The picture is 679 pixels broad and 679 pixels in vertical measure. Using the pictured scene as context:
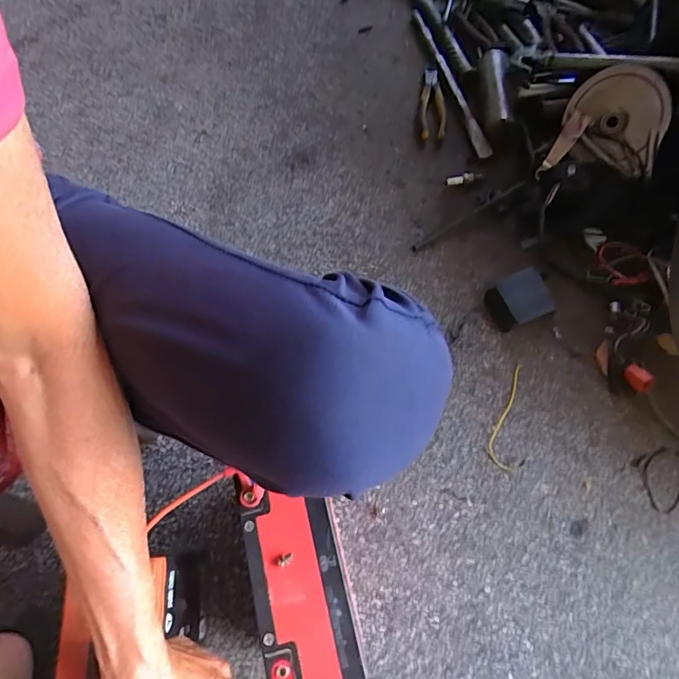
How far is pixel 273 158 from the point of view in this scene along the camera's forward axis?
781 millimetres

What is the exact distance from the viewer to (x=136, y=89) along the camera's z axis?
86.0cm

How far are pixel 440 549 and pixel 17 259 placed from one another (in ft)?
1.69

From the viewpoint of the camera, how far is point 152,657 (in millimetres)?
292

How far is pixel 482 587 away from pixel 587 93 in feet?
2.30

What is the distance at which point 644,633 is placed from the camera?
52.8cm

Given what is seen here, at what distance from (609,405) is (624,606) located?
0.761 ft

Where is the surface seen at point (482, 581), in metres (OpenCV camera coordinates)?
(0.163, 0.275, 0.546)

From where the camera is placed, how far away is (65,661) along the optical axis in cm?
36.4

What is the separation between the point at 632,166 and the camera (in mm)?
721

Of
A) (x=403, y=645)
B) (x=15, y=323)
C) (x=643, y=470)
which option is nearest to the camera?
(x=15, y=323)

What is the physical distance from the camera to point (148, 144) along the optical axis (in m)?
0.80

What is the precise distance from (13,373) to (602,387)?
64.2cm

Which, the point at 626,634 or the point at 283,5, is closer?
the point at 626,634

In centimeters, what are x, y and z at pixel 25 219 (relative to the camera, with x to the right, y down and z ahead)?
(-13.6, -5.2, 20.7)

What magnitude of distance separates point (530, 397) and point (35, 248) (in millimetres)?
567

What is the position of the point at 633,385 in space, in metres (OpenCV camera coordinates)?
(0.375, 0.059, 0.611)

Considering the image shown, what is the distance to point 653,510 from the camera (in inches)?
22.67

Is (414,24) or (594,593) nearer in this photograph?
(594,593)

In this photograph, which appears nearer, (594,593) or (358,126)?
(594,593)

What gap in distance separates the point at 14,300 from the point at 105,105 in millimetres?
795

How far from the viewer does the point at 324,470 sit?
18.7 centimetres

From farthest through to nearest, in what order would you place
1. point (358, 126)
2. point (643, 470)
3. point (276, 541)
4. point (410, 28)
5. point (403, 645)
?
point (410, 28)
point (358, 126)
point (643, 470)
point (403, 645)
point (276, 541)
